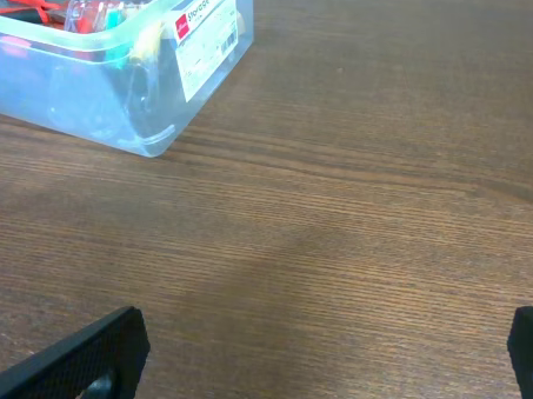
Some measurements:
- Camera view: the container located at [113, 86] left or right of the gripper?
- left
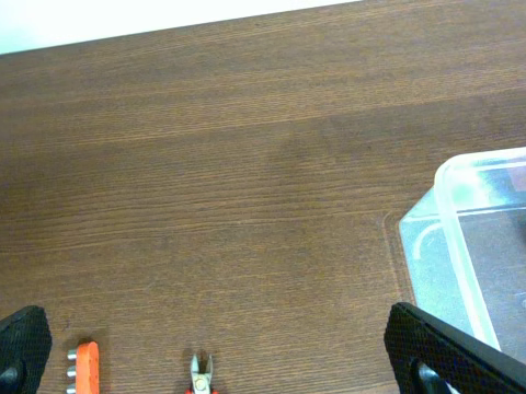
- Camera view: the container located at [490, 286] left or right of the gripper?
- right
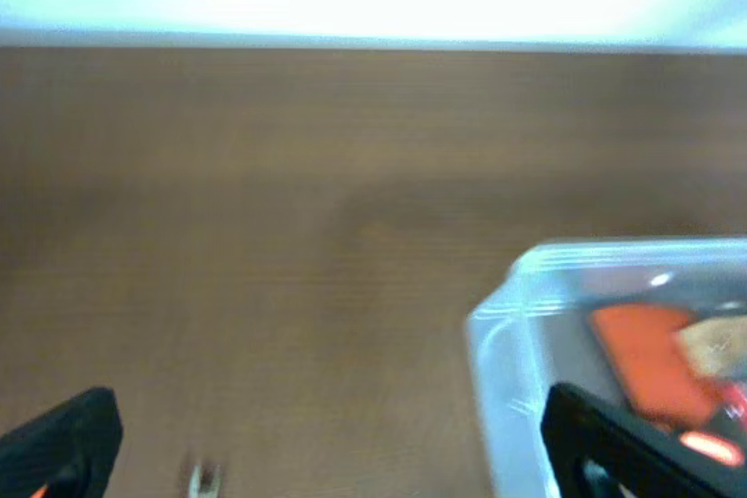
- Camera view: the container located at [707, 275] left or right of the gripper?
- right
